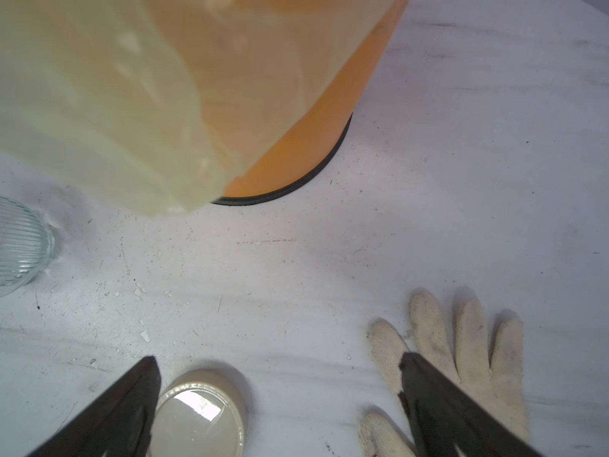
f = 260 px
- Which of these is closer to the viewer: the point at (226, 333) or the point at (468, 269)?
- That would be the point at (226, 333).
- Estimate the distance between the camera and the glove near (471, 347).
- That's 0.239 meters.
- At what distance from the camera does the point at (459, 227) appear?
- Looks like 0.263 meters.
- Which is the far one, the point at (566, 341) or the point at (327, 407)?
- The point at (566, 341) sits farther back.
